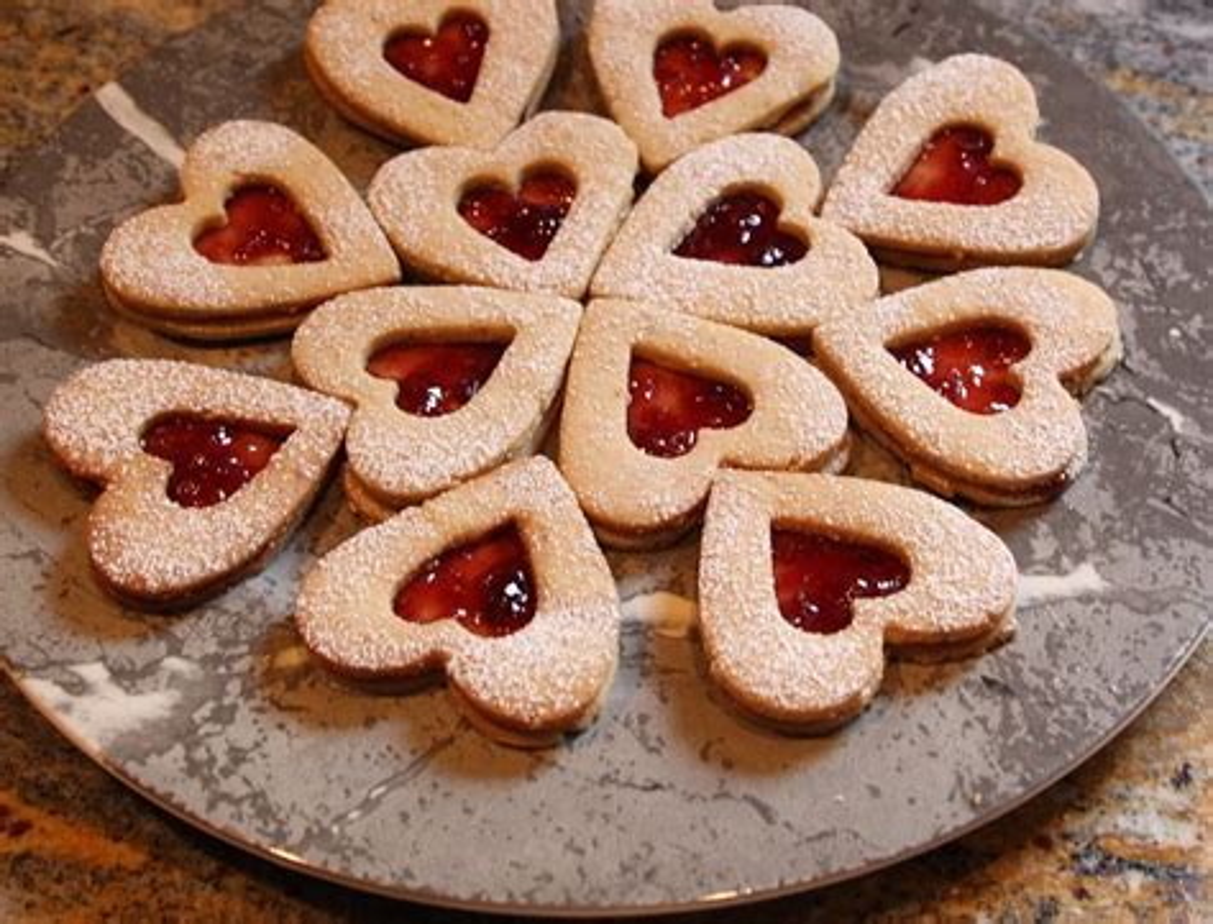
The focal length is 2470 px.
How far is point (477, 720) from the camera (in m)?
0.473
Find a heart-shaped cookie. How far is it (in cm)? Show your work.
Position in the image: (477, 602)
Edges: (303, 582), (618, 623)
Apparent span = sqrt((618 - 303)**2 + (623 - 582)**2) = 318 px
True span ~ 6.3 cm
Depth = focal length * true span / apparent span = 2470 * 6.3 / 318 = 48.9 cm
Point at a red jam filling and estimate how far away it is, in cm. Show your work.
Position in the image: (208, 456)
Edges: (144, 451), (269, 456)
Apparent span = sqrt((269 - 144)**2 + (456 - 451)**2) = 125 px
True span ~ 2.6 cm
Depth = focal length * true span / apparent span = 2470 * 2.6 / 125 = 51.4 cm
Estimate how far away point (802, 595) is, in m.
0.492
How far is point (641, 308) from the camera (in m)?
0.538
